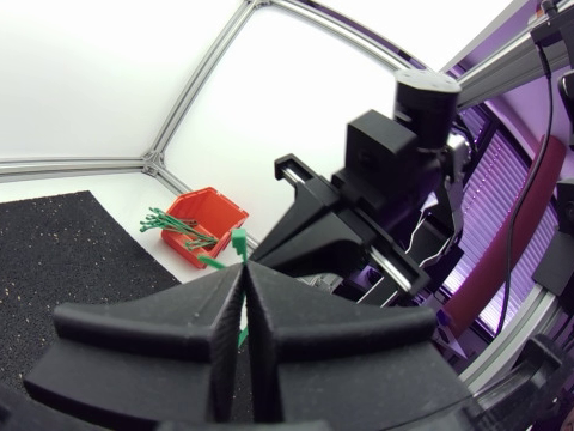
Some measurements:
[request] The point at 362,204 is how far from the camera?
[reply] Estimated at 18.4 cm.
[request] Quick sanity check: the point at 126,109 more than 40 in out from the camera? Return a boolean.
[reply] false
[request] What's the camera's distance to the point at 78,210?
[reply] The point at 78,210 sits about 44.8 cm away.
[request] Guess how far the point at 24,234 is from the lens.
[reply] Looks like 29.4 cm.
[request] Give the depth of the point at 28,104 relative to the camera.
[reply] The depth is 32.5 cm.
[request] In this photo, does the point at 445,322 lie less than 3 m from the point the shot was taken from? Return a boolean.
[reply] true
